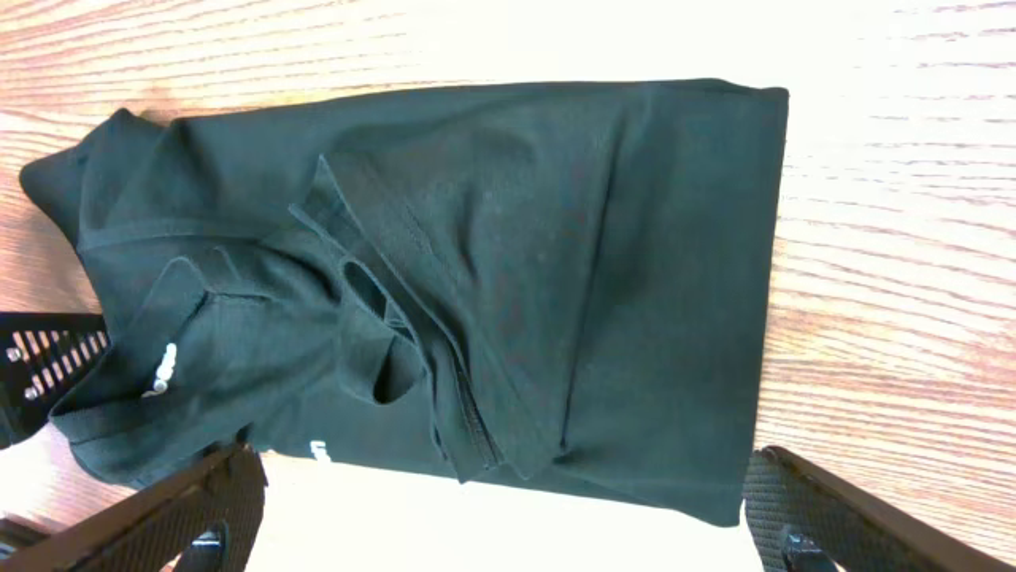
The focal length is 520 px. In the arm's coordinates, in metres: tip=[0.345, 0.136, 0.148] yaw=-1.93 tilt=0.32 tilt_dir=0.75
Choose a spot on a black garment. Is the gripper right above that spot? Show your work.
Black garment: pixel (446, 270)
Going straight down, the gripper lands at: (600, 273)
Gap right in the picture ≈ -0.066 m
Gap up in the picture ≈ 0.000 m
Picture right, in the arm's axes = (cos(yaw), sin(yaw)) = (cos(-1.93), sin(-1.93)) = (-0.352, -0.936)
Picture up, in the arm's axes = (-sin(yaw), cos(yaw)) = (0.936, -0.352)
Move = gap right * picture right + gap up * picture up = -0.066 * (-0.352, -0.936) + 0.000 * (0.936, -0.352) = (0.023, 0.062) m
New position = tip + move = (0.345, 0.136) + (0.023, 0.062) = (0.368, 0.198) m
Length of the move = sqrt(0.023^2 + 0.062^2) = 0.066 m
Lined up (within 0.02 m)? 0.066 >= 0.02, so no
